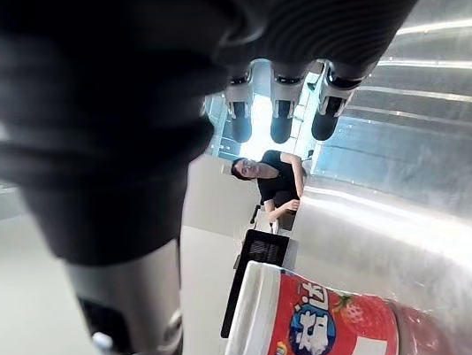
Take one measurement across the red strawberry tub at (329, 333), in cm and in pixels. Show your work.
Physical span ≈ 9.4 cm
Edge pixels: (235, 310), (397, 350)
Span in the image = √((397 - 235)² + (350 - 310)²) = 167 px
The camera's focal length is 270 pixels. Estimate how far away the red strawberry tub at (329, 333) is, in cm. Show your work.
Distance from the camera = focal length × physical span / span in the image = 270 × 9.4 / 167 = 15.2 cm
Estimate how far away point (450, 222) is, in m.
0.171
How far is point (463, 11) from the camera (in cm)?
19.4
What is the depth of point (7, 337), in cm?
147.8
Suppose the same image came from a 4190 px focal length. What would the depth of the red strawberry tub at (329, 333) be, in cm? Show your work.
Distance from the camera = focal length × physical span / span in the image = 4190 × 9.4 / 167 = 235.8 cm
